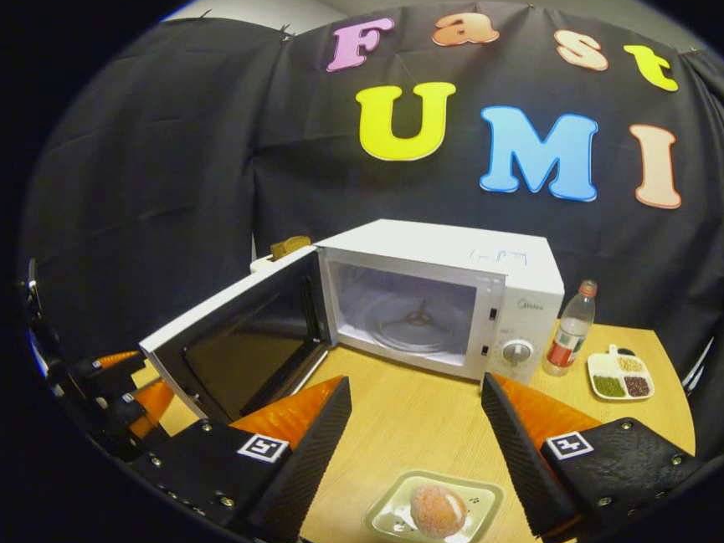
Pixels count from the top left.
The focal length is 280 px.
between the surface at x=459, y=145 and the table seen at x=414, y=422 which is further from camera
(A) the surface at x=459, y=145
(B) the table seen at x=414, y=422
(A) the surface at x=459, y=145
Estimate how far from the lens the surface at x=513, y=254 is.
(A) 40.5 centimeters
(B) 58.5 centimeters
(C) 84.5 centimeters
(A) 40.5 centimeters
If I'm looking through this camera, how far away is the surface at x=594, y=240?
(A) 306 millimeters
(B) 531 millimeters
(B) 531 millimeters
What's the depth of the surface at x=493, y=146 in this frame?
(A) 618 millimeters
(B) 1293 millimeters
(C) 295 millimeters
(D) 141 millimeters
(A) 618 millimeters
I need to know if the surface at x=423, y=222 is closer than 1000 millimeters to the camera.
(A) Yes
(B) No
(A) Yes
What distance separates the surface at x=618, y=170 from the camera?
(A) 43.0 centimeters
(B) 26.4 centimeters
(A) 43.0 centimeters
